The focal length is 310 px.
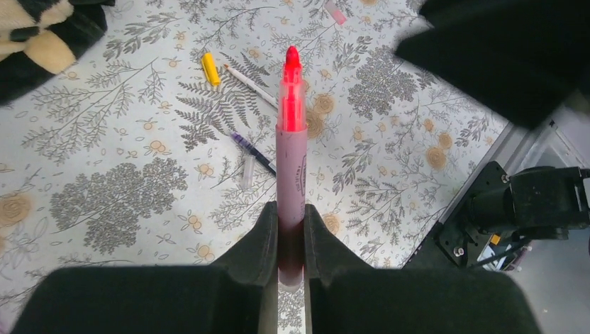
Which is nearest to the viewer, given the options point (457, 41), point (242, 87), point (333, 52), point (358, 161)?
point (457, 41)

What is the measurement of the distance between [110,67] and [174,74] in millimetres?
69

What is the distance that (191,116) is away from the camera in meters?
0.371

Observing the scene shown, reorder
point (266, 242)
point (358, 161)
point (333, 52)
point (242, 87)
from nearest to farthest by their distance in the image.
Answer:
1. point (266, 242)
2. point (242, 87)
3. point (358, 161)
4. point (333, 52)

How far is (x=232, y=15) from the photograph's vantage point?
0.429m

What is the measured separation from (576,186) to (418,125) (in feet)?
0.698

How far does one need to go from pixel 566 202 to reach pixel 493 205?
0.303 ft

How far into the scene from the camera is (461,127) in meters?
0.520

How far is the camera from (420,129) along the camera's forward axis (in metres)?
0.488

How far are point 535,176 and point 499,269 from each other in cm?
18.3

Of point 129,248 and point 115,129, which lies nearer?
point 129,248

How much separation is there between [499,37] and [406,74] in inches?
15.84

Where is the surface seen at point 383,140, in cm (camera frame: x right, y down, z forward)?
(13.4, -3.9, 45.8)

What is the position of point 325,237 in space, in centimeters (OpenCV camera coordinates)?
(1.0, 2.3, 10.0)

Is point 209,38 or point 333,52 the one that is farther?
point 333,52

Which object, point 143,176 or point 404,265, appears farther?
point 404,265

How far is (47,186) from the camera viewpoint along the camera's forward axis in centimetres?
30.5

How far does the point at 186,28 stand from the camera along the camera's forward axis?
1.312ft

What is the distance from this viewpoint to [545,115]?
0.440ft

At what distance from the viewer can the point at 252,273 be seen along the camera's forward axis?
0.229 feet

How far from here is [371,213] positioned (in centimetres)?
41.8

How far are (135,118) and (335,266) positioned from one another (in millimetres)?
343

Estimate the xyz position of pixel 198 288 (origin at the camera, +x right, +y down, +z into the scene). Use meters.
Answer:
(-0.011, 0.014, 0.035)
